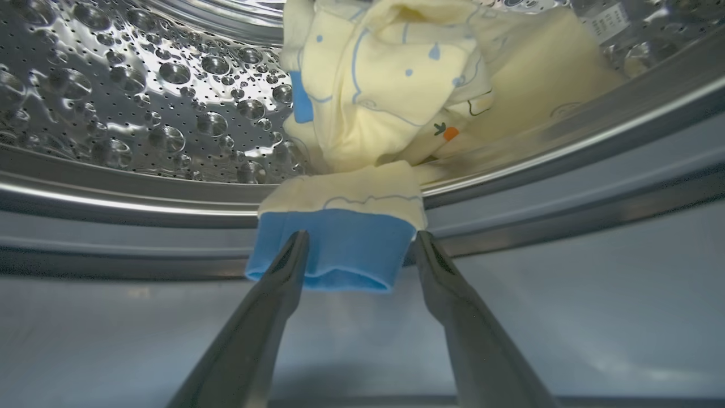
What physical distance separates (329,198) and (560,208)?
92mm

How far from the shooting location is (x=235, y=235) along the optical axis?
140 mm

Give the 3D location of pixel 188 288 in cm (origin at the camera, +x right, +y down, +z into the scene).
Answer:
(-7.8, 4.1, 12.3)

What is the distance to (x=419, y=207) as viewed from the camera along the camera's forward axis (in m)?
0.118

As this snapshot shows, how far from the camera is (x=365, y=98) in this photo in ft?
0.463

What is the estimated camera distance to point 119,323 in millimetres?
107

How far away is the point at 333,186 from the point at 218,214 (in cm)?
6.1

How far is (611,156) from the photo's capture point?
9.8cm

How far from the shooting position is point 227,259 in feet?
0.438

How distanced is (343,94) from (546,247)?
0.114 meters

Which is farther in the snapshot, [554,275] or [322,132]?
[322,132]

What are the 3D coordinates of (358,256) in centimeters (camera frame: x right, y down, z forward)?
(-0.2, 2.3, 10.6)

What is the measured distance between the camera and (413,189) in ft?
0.402

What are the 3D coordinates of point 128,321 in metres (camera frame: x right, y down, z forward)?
(-0.095, 0.051, 0.109)

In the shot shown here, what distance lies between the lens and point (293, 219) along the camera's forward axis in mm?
122

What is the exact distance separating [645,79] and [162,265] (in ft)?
0.684

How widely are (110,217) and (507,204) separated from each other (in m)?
0.176

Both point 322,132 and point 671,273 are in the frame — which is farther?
point 322,132

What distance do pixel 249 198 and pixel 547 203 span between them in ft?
0.459

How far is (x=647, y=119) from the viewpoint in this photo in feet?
0.296
